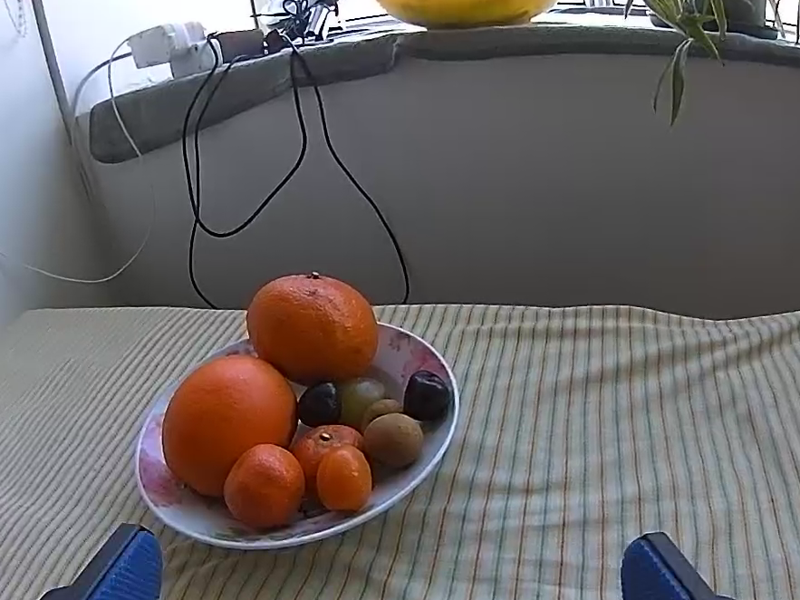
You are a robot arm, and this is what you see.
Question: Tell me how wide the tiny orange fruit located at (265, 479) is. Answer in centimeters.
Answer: Roughly 3.4 centimeters.

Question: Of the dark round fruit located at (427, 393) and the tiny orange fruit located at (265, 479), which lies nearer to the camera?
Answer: The tiny orange fruit, by the look of it.

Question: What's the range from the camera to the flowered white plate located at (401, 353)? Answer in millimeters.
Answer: About 328 millimeters.

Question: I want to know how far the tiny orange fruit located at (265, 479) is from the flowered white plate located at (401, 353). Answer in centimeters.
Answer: 12.8 centimeters or so.

